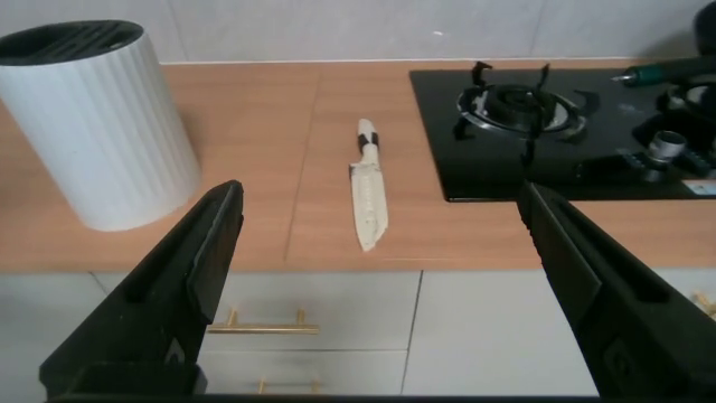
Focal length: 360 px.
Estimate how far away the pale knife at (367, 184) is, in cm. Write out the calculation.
True span ≈ 4.2 cm
Edge pixels: (352, 186), (384, 182)
Apparent span = √((384 − 352)² + (186 − 182)²) = 32 px
Distance from the camera = focal length × true span / apparent span = 360 × 4.2 / 32 = 47.2 cm
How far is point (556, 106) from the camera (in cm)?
62.1
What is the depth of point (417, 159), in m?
0.53
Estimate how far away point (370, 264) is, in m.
0.40
